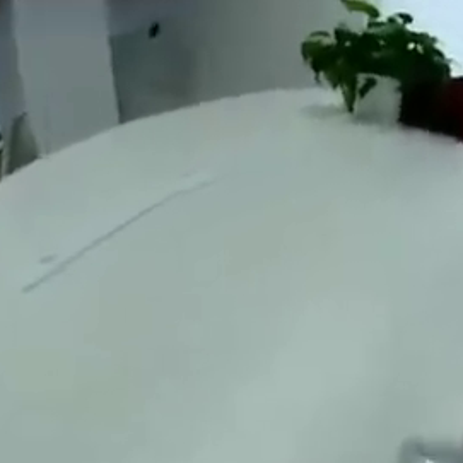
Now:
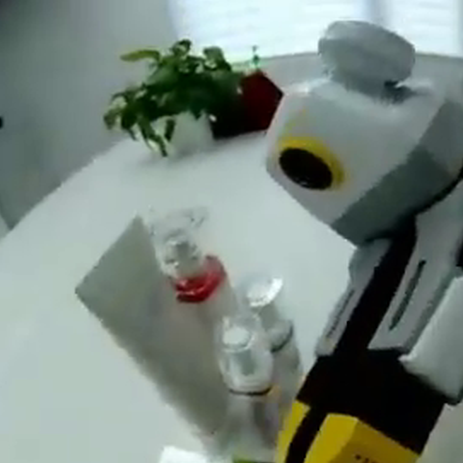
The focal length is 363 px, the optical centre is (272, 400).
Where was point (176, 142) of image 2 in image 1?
[364, 104]
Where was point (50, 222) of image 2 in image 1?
[200, 121]
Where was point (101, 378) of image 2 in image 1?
[287, 280]
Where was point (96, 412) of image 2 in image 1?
[274, 322]
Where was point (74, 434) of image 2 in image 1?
[223, 340]
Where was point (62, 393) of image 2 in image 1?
[208, 276]
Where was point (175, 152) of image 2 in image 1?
[357, 113]
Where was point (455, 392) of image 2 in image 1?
moved
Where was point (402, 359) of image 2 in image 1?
moved
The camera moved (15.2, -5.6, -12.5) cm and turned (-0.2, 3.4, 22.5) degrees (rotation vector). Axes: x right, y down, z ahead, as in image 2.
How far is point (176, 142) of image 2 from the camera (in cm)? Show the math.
Same point in image 1: (364, 104)
Lens distortion: too large to triangulate
Depth by eye: about 76.1 cm
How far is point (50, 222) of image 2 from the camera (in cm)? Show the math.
Same point in image 1: (200, 121)
Lens distortion: too large to triangulate
Depth by eye: about 74.7 cm
